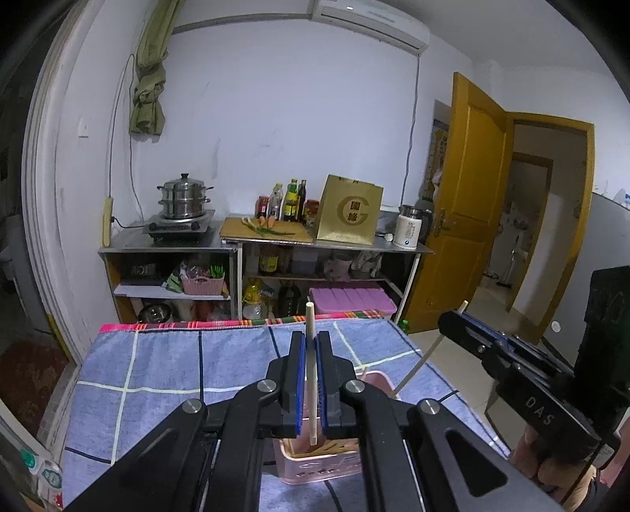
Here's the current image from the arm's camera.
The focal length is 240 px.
[INFO] depth reading for point (x=394, y=445): 0.051 meters
[INFO] depth reading for point (x=215, y=243): 1.043 meters
[INFO] depth reading for the bin near (x=315, y=461): 0.213 meters
[INFO] depth reading for point (x=349, y=235): 1.203 meters
[INFO] depth reading for point (x=403, y=279): 1.522 meters
